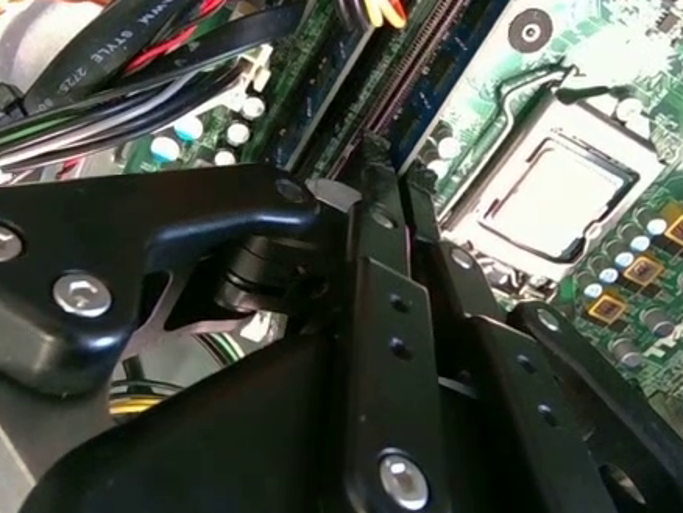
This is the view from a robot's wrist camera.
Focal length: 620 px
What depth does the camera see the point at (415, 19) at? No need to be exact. 6 in.
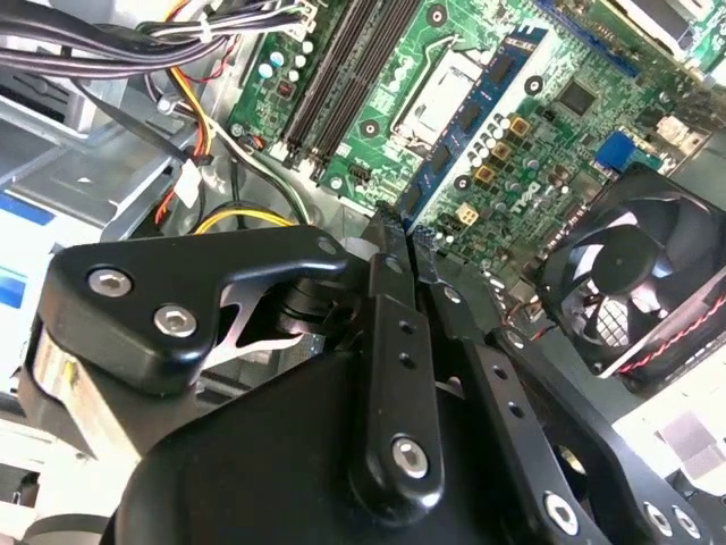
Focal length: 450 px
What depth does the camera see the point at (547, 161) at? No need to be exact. 12 in.
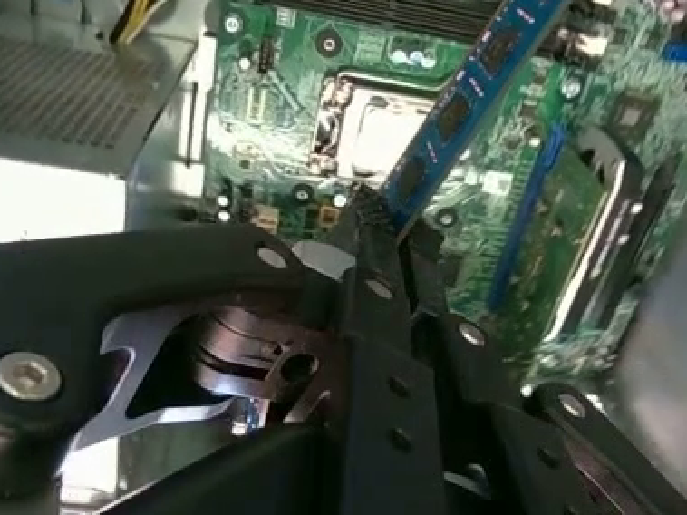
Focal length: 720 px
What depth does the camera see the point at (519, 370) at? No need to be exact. 13 in.
